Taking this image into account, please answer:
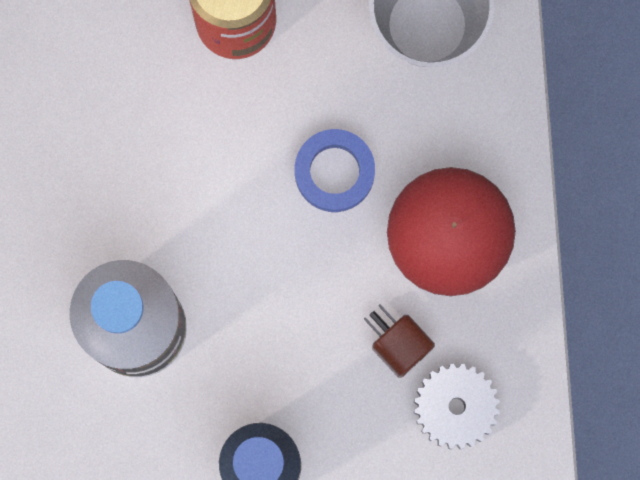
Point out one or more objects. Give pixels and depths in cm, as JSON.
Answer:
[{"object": "gear", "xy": [472, 401], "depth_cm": 188.5}]

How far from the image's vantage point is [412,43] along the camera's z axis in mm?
1925

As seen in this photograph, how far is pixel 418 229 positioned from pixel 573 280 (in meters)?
0.792

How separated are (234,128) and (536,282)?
0.724ft

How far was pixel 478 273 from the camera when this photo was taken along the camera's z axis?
1853mm

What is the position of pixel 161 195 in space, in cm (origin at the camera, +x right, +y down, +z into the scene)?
(-10.3, -2.9, 192.0)

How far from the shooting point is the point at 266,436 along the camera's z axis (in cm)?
177.9

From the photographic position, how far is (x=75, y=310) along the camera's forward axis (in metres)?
1.766

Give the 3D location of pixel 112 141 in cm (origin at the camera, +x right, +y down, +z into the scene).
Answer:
(-13.5, -6.4, 192.3)

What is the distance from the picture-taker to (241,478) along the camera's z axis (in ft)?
5.747

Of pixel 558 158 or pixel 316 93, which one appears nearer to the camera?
pixel 316 93

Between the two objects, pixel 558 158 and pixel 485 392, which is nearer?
pixel 485 392

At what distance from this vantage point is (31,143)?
75.70 inches

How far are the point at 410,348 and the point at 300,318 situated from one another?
0.269 ft

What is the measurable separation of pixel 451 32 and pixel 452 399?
239 millimetres

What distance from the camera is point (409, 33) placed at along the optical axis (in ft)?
6.318

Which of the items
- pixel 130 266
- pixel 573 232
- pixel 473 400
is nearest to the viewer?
pixel 130 266

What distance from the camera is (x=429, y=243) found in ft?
6.051
